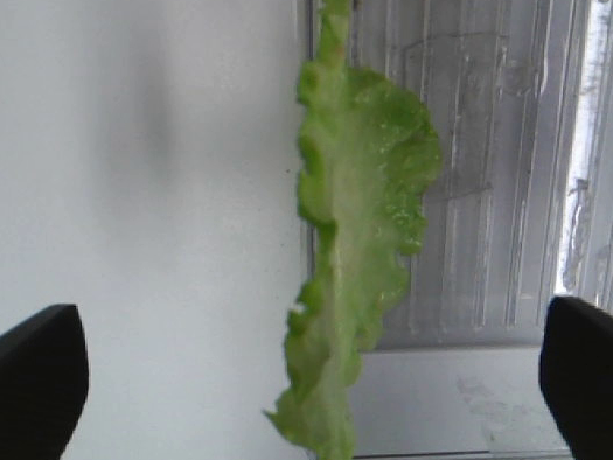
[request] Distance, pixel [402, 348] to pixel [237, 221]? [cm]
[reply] Roughly 7.4 centimetres in a straight line.
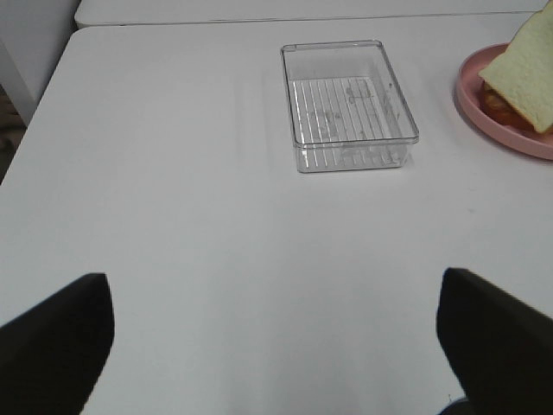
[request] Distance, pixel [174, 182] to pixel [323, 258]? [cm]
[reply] Roughly 18.6 centimetres in a straight line.
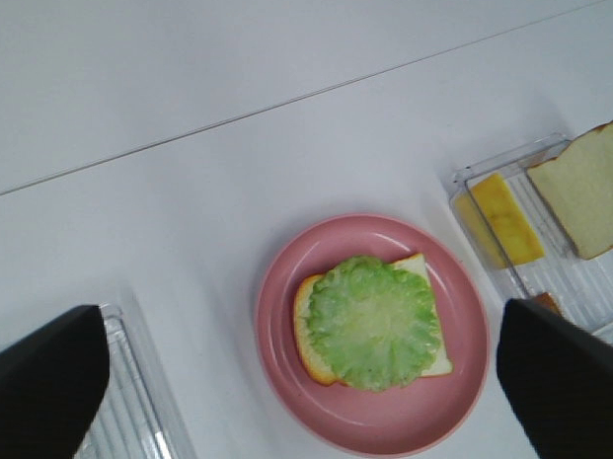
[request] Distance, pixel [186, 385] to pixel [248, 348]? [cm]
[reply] Roughly 6.0 centimetres in a straight line.
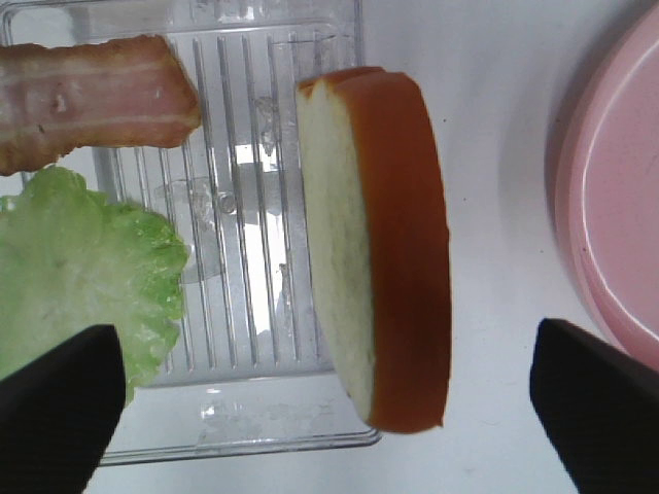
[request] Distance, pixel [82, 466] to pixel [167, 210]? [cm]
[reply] Roughly 15.8 centimetres in a straight line.
